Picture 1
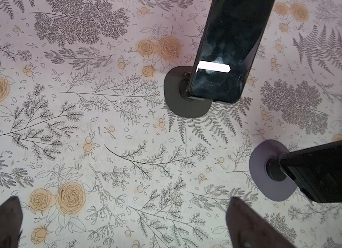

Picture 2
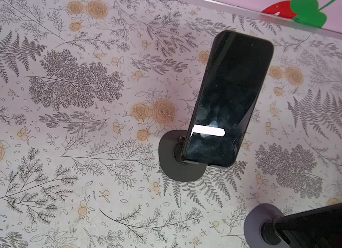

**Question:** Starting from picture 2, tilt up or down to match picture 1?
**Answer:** Down

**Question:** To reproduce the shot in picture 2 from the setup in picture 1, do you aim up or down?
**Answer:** Up

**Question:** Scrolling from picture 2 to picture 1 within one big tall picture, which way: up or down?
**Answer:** Down

